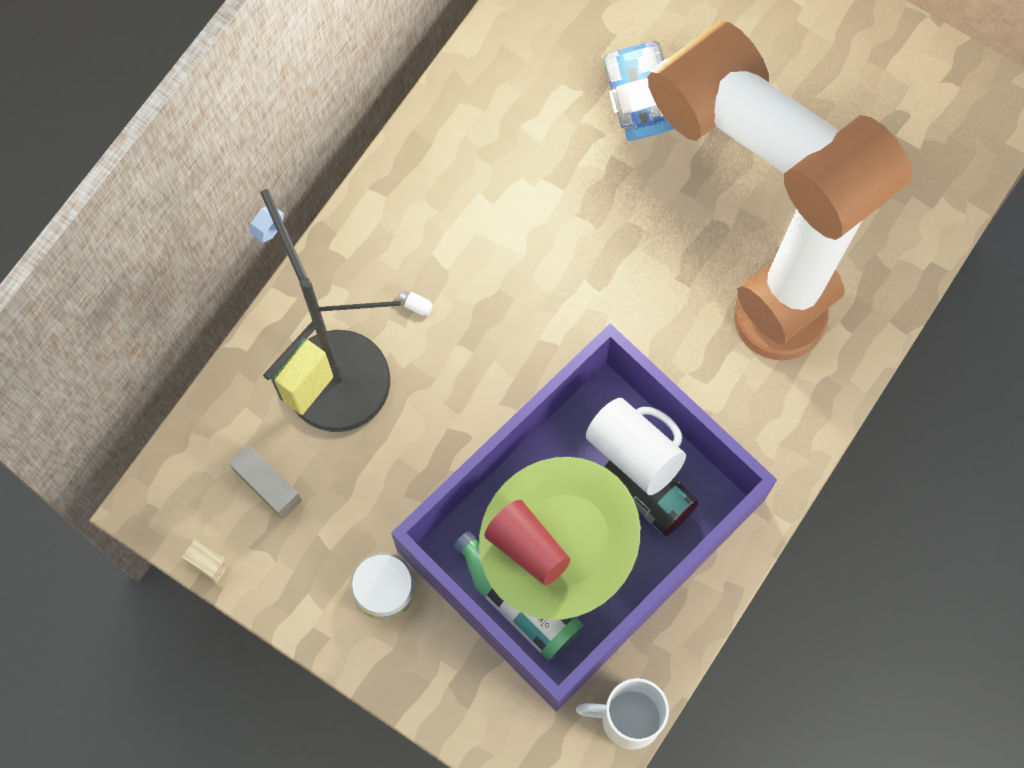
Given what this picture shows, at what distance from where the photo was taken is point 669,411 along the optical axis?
2.363 m

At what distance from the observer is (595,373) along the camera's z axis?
95.51 inches

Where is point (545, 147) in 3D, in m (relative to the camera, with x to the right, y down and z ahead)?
(0.048, -0.339, 2.527)

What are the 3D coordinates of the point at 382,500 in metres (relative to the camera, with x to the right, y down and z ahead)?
(-0.175, 0.157, 2.378)

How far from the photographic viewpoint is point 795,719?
2.903 m

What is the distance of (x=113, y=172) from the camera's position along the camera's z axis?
6.561 feet

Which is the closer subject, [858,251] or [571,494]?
[571,494]

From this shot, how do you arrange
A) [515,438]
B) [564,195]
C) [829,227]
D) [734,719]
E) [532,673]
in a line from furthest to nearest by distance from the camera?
[734,719], [564,195], [515,438], [532,673], [829,227]

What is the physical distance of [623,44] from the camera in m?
2.574

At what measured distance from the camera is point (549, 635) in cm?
225.9

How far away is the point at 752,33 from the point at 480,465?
31.03 inches

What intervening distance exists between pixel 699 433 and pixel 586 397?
0.576 feet

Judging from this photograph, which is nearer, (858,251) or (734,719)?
(858,251)

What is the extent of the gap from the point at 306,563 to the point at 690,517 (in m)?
0.518

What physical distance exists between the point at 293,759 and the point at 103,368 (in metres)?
0.881

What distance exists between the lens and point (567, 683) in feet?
7.176

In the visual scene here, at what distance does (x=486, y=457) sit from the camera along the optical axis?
2282 millimetres
